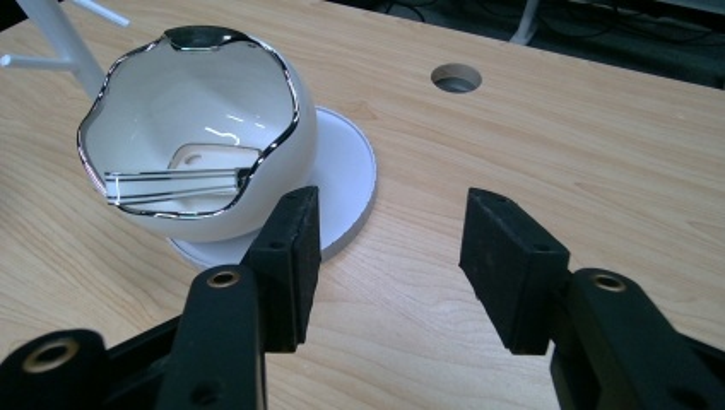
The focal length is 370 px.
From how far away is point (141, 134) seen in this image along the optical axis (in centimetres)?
25.5

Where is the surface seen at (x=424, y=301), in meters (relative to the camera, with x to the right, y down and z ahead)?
(0.040, 0.061, 0.235)

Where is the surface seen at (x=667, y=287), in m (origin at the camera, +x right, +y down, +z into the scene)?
(0.194, 0.053, 0.234)

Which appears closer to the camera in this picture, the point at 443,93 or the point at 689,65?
the point at 443,93

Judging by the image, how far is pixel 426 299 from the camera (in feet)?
0.772

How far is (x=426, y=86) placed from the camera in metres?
0.365

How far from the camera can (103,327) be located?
23.4 cm

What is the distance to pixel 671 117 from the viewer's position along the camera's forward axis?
12.79 inches

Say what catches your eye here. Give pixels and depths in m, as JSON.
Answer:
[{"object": "bowl", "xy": [192, 146], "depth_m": 0.272}]

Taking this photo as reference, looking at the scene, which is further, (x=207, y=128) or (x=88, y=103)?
(x=88, y=103)

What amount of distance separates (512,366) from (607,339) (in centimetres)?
17.7

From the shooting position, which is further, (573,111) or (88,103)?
(88,103)

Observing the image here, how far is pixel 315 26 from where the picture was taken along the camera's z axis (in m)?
0.440

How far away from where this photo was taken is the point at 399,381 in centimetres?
20.8

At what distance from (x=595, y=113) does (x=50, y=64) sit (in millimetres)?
427

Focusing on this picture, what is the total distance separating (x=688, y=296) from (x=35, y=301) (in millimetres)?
422

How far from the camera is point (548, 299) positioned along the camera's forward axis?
7.6 centimetres

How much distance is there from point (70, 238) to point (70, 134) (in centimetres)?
12.8
